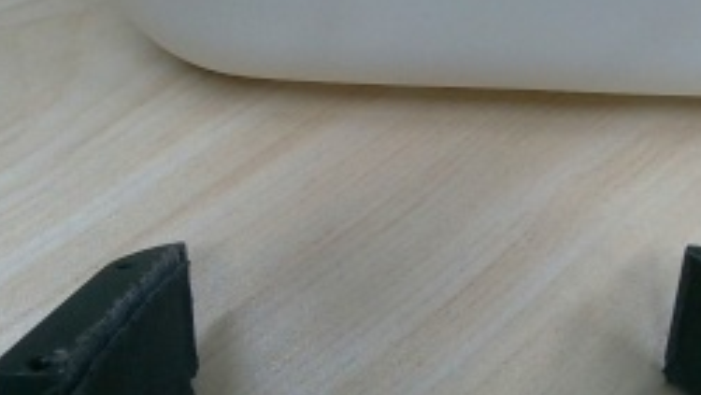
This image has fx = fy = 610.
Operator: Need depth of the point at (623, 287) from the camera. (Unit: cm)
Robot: around 14.2 cm
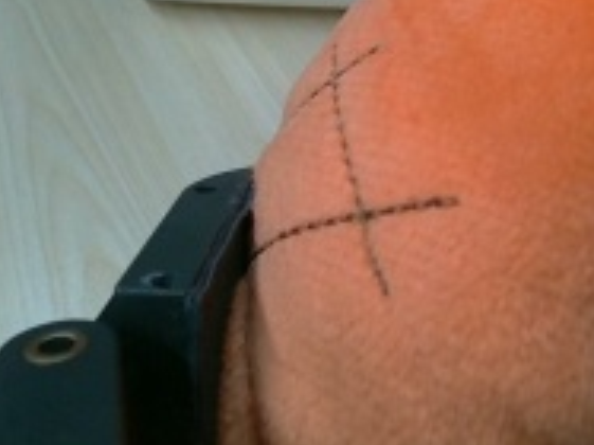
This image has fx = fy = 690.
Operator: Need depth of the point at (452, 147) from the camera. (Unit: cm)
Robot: around 6.6 cm
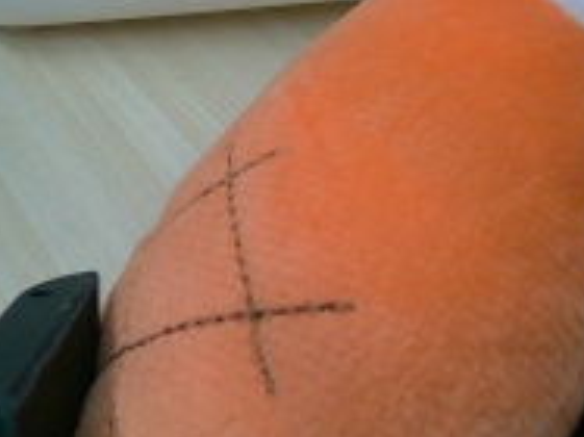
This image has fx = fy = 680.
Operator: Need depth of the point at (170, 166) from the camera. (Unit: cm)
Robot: around 15.5 cm
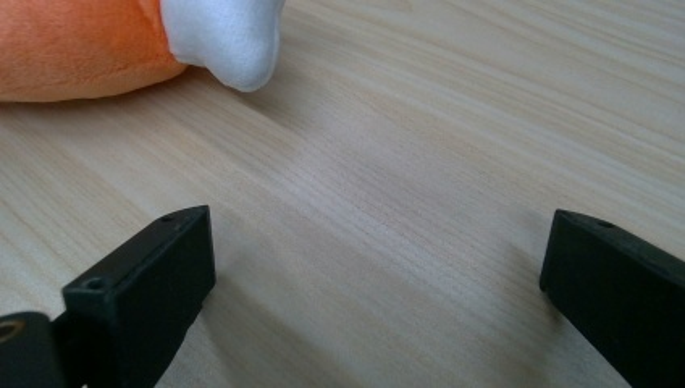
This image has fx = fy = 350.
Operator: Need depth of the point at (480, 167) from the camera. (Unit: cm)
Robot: around 11.5 cm
